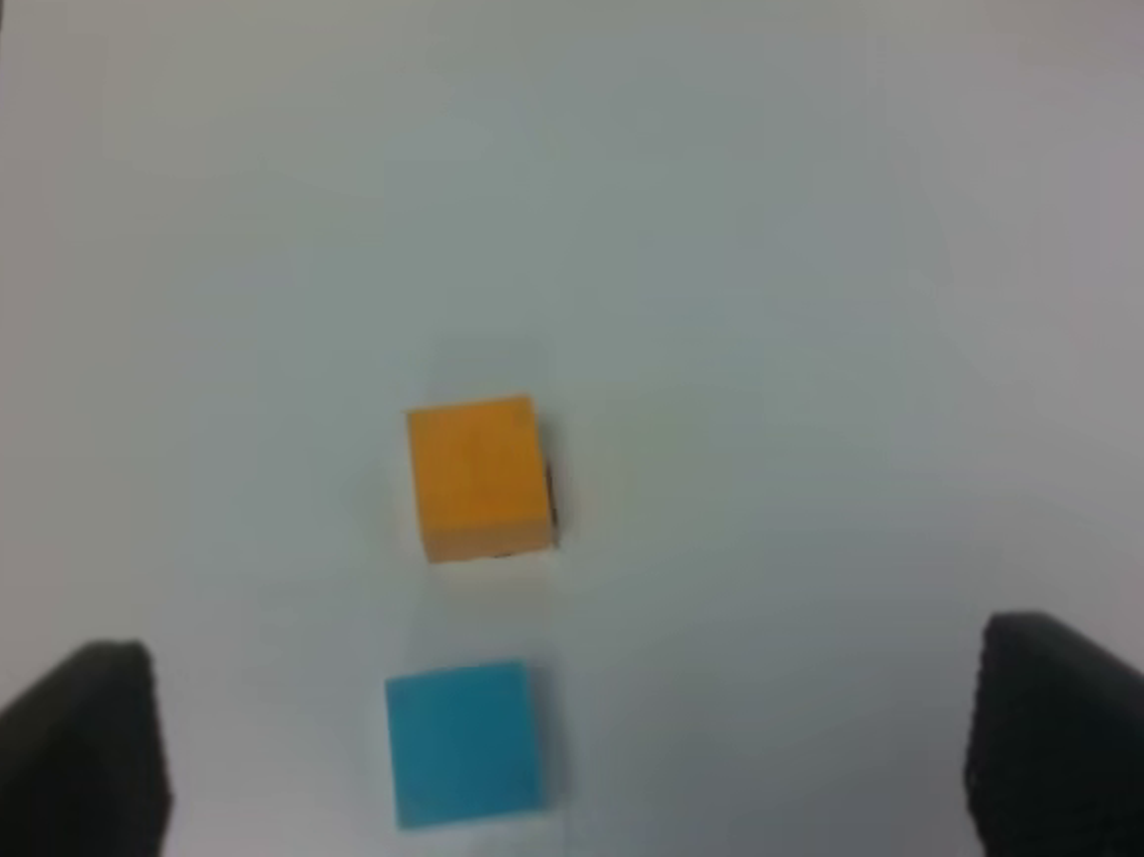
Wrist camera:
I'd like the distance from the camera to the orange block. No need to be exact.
36 cm.
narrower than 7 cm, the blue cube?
Yes.
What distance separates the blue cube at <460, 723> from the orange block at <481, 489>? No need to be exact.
7 cm.
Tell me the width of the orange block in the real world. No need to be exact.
4 cm.
